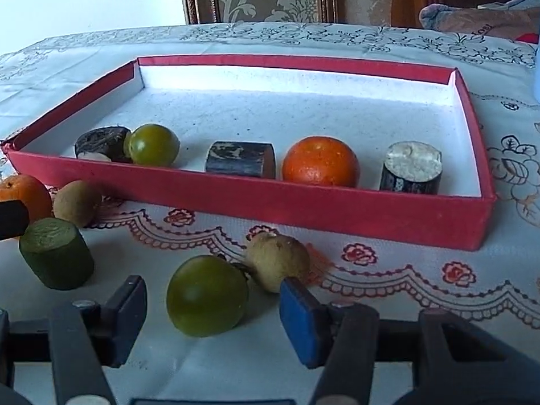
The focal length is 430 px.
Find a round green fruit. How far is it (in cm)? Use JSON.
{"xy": [207, 292], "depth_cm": 16.4}
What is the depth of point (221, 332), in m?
0.168
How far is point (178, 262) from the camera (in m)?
0.217
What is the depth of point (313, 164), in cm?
22.2
